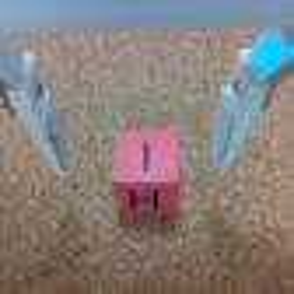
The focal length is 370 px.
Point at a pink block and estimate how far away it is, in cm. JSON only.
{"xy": [145, 176], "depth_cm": 19.2}
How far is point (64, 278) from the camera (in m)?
0.197
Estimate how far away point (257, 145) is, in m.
0.249
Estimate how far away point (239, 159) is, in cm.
24.3
